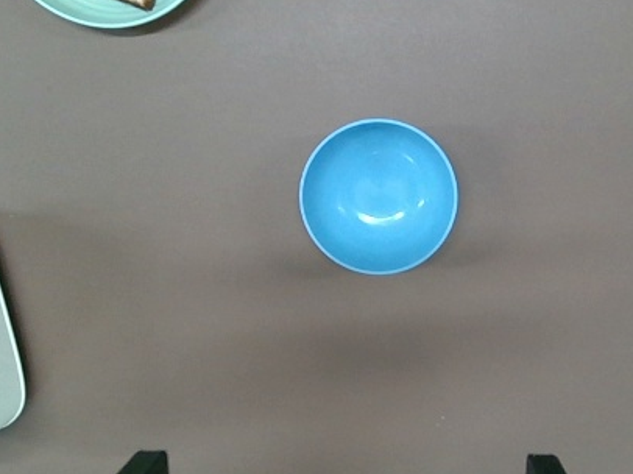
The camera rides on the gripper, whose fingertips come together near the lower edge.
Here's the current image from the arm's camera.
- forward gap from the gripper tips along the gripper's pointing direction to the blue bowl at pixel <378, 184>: 0.391 m
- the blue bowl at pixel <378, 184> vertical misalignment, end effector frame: 0.077 m up
